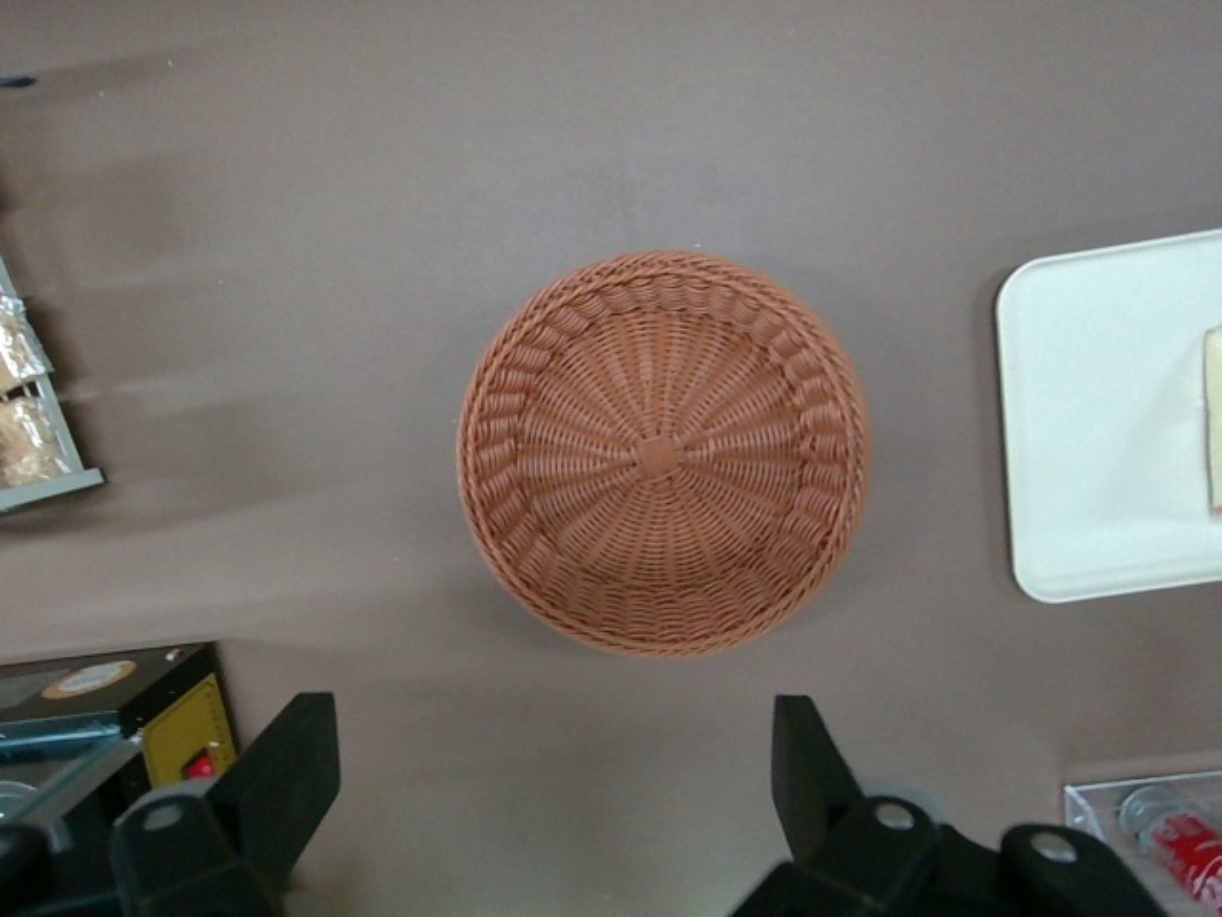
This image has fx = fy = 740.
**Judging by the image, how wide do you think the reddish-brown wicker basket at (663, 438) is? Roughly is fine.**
29 cm

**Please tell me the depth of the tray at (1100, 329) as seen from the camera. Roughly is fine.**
55 cm

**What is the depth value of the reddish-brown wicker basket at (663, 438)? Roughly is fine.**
56 cm

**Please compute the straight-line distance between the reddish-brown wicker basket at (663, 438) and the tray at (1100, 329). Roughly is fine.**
33 cm

